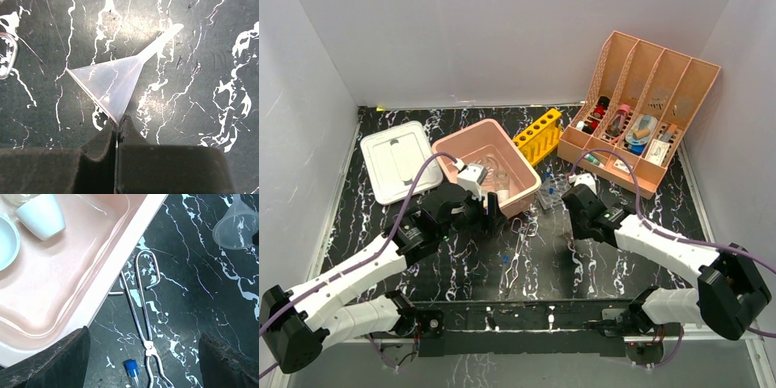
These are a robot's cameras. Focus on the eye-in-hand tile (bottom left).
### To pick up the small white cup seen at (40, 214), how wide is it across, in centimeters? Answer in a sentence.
From the image, the width of the small white cup seen at (40, 214) is estimated at 4.0 cm.

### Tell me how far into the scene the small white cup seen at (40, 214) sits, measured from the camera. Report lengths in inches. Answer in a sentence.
The estimated depth of the small white cup seen at (40, 214) from the camera is 10.5 in.

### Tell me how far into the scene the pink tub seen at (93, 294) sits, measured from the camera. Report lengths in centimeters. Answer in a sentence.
The distance from the camera to the pink tub seen at (93, 294) is 16.7 cm.

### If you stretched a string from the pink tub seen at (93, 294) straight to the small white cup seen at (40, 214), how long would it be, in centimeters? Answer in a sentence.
The Euclidean distance from the pink tub seen at (93, 294) to the small white cup seen at (40, 214) measures 14.7 cm.

